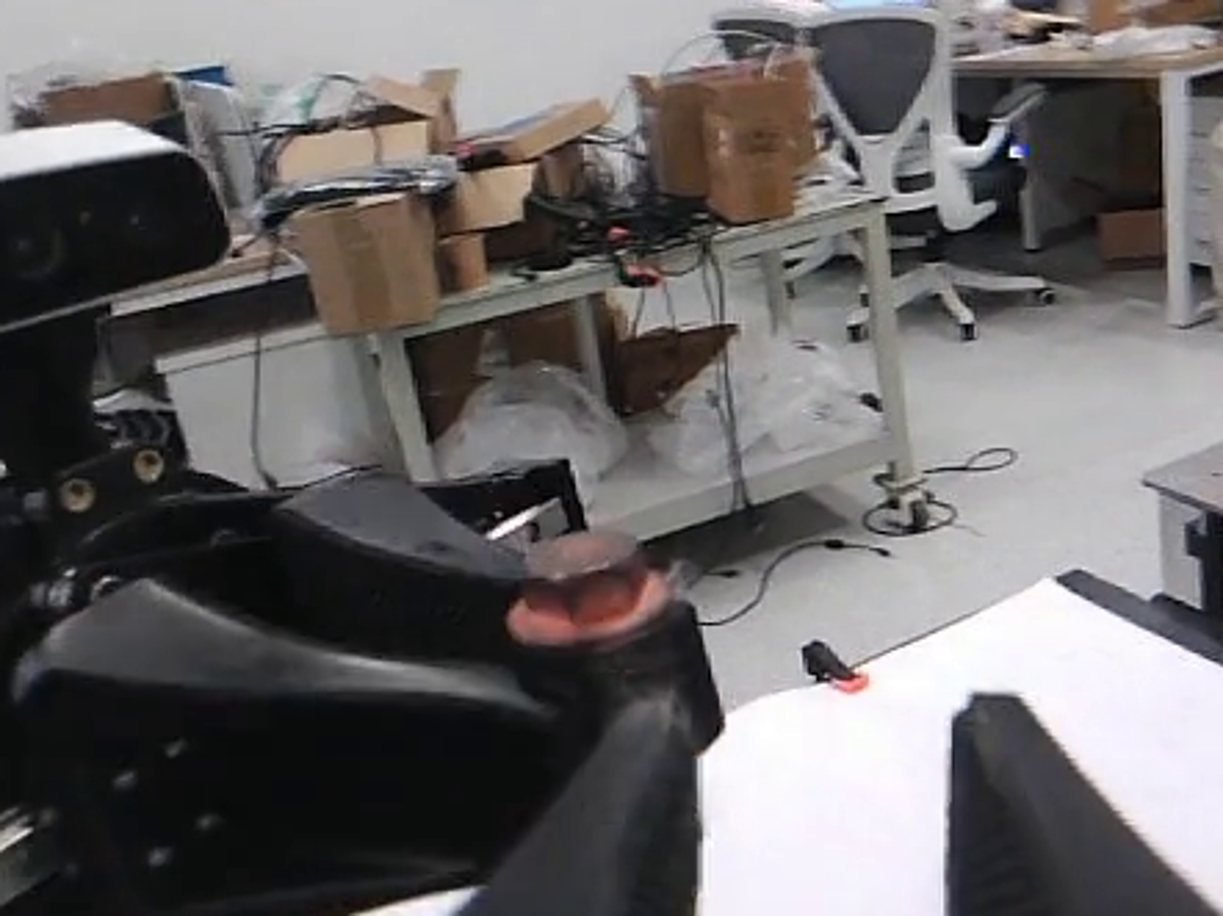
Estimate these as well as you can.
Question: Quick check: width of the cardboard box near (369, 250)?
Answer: Looks like 18.9 centimetres.

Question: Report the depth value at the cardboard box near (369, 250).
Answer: Its depth is about 209.3 centimetres.

